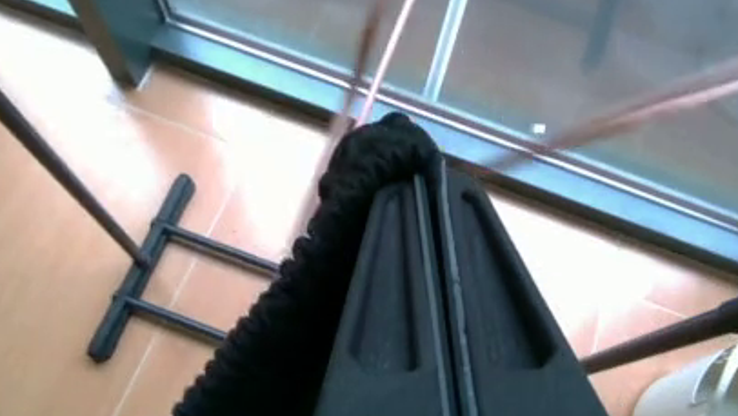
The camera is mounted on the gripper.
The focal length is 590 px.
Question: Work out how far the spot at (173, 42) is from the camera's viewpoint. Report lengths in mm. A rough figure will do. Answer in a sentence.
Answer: It's about 1348 mm away.

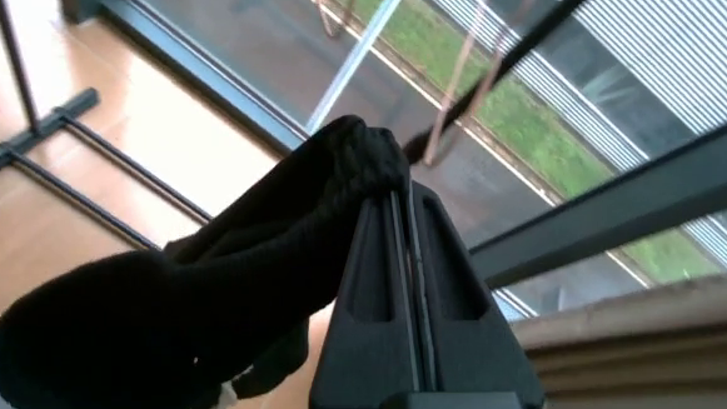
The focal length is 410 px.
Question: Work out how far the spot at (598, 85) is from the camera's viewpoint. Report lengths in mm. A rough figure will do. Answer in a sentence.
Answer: It's about 904 mm away.

